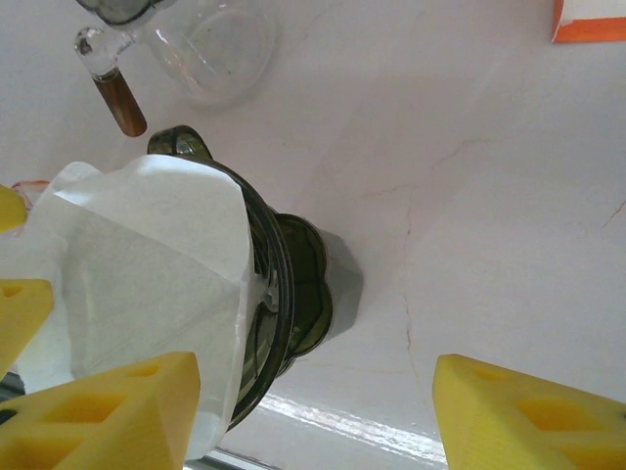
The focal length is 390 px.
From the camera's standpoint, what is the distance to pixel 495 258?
0.262m

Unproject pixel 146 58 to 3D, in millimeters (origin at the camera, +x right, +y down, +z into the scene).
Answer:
(-164, -175, 378)

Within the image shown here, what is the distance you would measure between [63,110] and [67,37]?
84 millimetres

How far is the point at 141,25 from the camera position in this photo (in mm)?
238

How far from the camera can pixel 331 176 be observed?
1.002 ft

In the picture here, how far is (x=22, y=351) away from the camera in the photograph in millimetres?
140

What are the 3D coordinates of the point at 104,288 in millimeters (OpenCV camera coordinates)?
(-70, 18, 130)

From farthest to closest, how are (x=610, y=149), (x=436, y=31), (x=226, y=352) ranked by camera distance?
(x=436, y=31) → (x=610, y=149) → (x=226, y=352)

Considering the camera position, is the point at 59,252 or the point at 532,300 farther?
the point at 532,300

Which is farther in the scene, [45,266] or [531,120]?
[531,120]

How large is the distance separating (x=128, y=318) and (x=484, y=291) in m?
0.224

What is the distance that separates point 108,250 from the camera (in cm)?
12.8

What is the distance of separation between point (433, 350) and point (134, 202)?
22.1 centimetres

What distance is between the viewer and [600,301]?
0.790 feet

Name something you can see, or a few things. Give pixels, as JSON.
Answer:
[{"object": "clear glass jug", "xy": [210, 44]}]

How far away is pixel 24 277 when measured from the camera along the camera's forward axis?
0.444ft

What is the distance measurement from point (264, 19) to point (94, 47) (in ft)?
0.496

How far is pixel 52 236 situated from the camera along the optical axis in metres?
0.132
